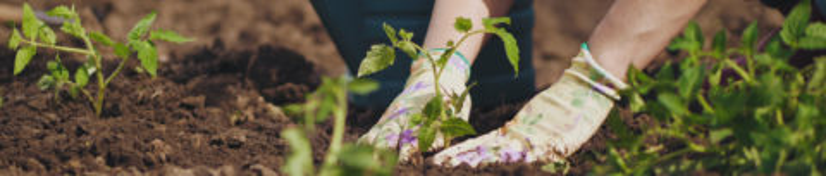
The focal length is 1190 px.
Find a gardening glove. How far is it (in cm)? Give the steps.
Position in the image: (546, 121)
Edge pixels: (439, 164), (620, 80)
Size in pixels = √((620 − 439)² + (164 − 80)²) = 200 px
Real size ≈ 20.0 cm
Depth = focal length × real size ÷ size in pixels = 1190 × 20.0 ÷ 200 = 119.0 cm
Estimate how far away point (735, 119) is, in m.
0.945
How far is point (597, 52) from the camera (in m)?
1.218
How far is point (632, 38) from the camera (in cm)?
120.5
